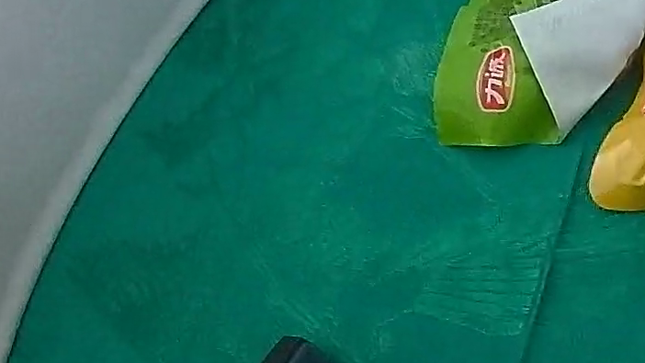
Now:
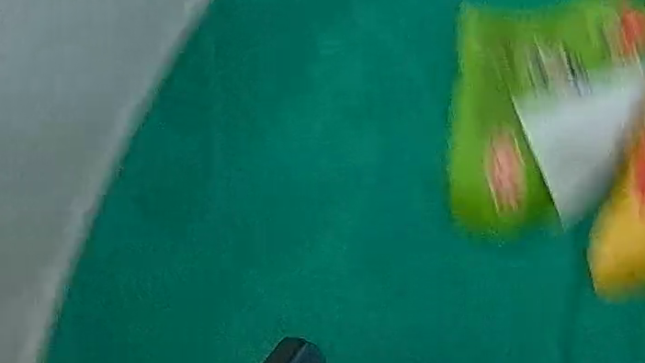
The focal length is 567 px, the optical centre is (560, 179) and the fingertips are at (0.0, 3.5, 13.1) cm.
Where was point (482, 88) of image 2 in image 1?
[486, 8]
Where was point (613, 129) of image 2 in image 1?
[622, 35]
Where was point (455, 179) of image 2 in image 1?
[440, 92]
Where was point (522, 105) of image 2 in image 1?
[518, 15]
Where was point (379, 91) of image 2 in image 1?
[390, 25]
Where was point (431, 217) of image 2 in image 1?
[420, 136]
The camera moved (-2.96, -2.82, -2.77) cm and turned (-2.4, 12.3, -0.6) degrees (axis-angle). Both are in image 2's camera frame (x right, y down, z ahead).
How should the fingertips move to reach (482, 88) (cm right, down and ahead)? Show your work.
In image 1: (486, 8)
Lens distortion: small
Without the rotation = (486, 8) rotated by (2.4, -12.3, 0.6) degrees = (357, -30)
Parallax in x = 357 - 482 = -125 px
Pixels from centre = 357 - 560 = -203 px
Depth = (focal length * move right - pixels from centre * move ahead) / parallax = (567 * (-2.96) - (-203) * (-2.77)) / (-125) = (-1678.32 - 562.31) / (-125) = -2240.63 / (-125) = 17.9 cm
Right of the camera = (x - centre x) * depth / focal length = (482 - 560) * 17.9 / 567 = -2.5 cm
Down from the camera = (y - centre y) * depth / focal length = (88 - 179) * 17.9 / 567 = -2.9 cm
Offset = (right, down, depth) - fingertips = (-2.5, -2.9, 17.9) - (0.0, 3.5, 13.1) = (-2.5, -6.4, 4.8) cm
If I closed now, would that point be between the fingertips? no
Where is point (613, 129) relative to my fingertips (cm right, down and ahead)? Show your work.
In image 1: (622, 35)
Lens distortion: small
Without the rotation = (622, 35) rotated by (2.4, -12.3, 0.6) degrees = (501, 9)
Parallax in y = 9 - 129 = -120 px
Pixels from centre = 9 - 179 = -170 px
Depth = (focal length * move down - pixels from centre * move ahead) / parallax = (567 * (-2.82) - (-170) * (-2.77)) / (-120) = (-1598.94 - 470.9) / (-120) = -2069.84 / (-120) = 17.2 cm
Right of the camera = (x - centre x) * depth / focal length = (613 - 560) * 17.2 / 567 = 1.6 cm
Down from the camera = (y - centre y) * depth / focal length = (129 - 179) * 17.2 / 567 = -1.5 cm
Offset = (right, down, depth) - fingertips = (1.6, -1.5, 17.2) - (0.0, 3.5, 13.1) = (1.6, -5.0, 4.1) cm
If I closed now, would that point be between the fingertips? no
